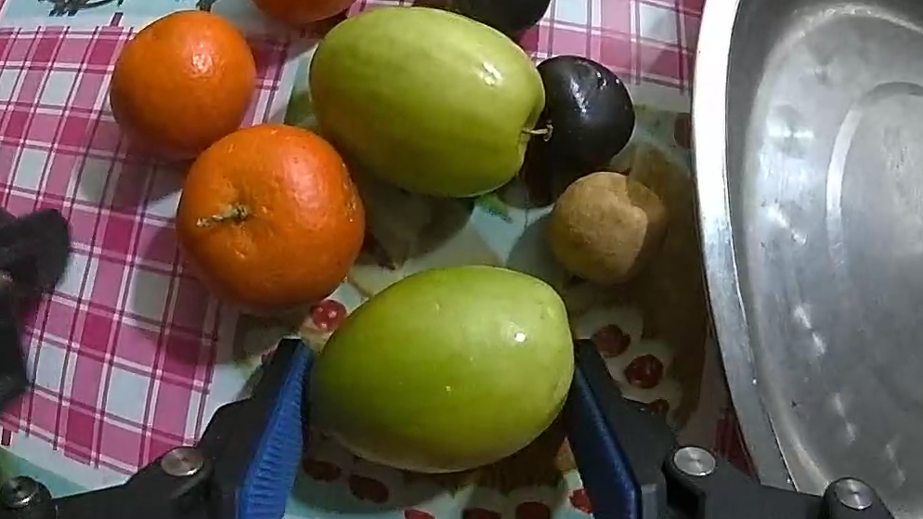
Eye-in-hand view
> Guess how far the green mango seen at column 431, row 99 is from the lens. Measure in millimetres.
107 millimetres
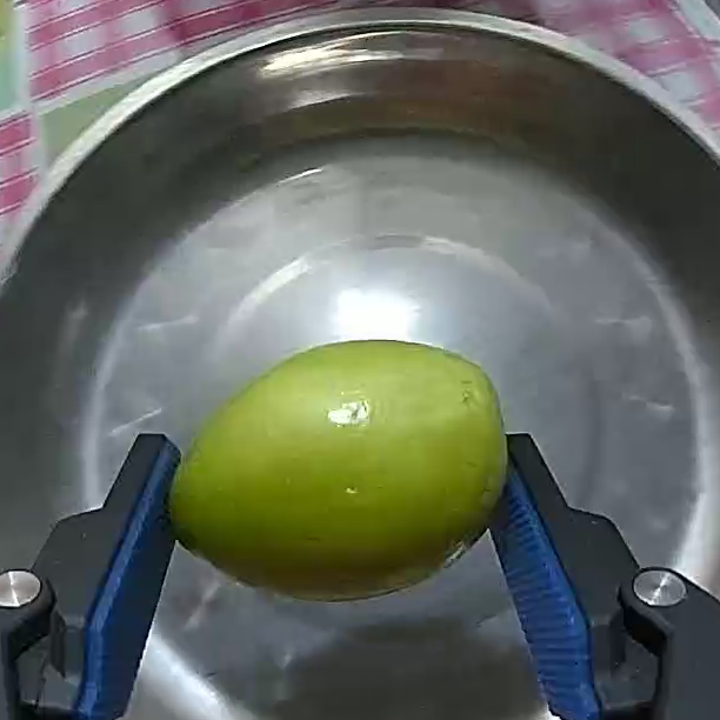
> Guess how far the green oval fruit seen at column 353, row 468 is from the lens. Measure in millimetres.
90 millimetres
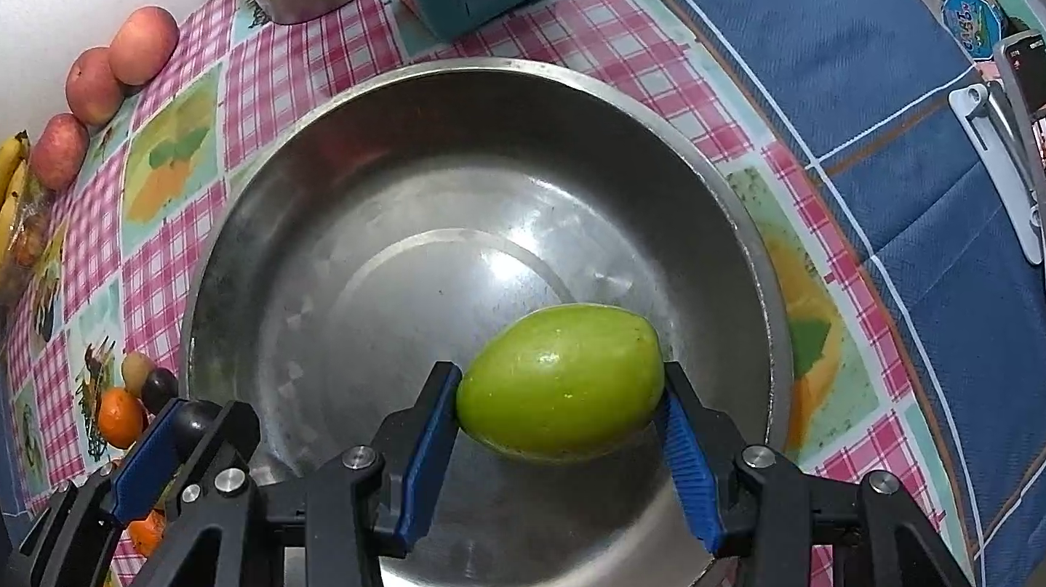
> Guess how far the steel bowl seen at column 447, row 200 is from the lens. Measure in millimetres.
183 millimetres
